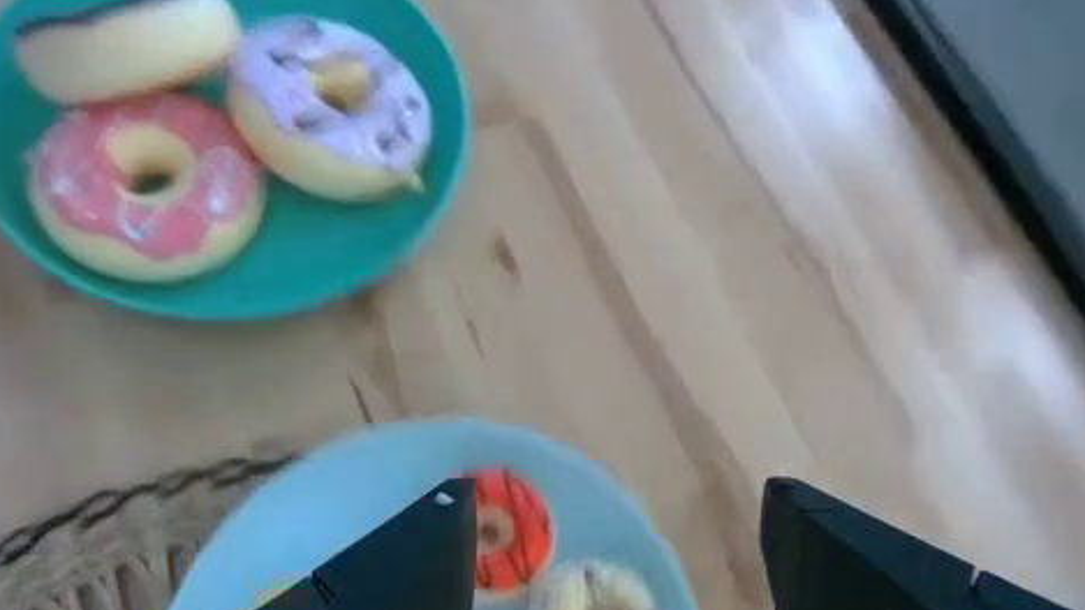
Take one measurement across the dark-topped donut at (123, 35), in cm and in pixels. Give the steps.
True size ~ 7.9 cm
Edges: (26, 73), (238, 24)
Apparent size = sqrt((238 - 26)**2 + (73 - 24)**2) = 218 px
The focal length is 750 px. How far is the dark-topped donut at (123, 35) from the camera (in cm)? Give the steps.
Distance from the camera = focal length * true size / apparent size = 750 * 7.9 / 218 = 27.2 cm
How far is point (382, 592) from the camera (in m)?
0.07
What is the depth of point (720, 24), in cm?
42.0
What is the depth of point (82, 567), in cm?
25.8
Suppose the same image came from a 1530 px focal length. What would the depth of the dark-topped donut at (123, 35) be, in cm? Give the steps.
Distance from the camera = focal length * true size / apparent size = 1530 * 7.9 / 218 = 55.4 cm
